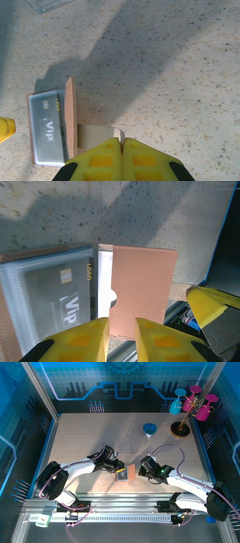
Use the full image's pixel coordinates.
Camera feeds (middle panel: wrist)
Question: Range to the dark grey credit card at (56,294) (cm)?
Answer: Roughly 11.2 centimeters from the viewpoint.

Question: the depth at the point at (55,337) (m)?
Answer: The camera is 0.065 meters from the point at (55,337).

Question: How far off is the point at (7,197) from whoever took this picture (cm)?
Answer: I'd estimate 8.6 centimeters.

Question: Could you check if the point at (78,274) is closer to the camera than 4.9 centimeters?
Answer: No

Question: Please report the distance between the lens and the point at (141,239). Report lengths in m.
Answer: About 0.194 meters.

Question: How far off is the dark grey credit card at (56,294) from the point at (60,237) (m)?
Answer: Looks like 0.045 meters.

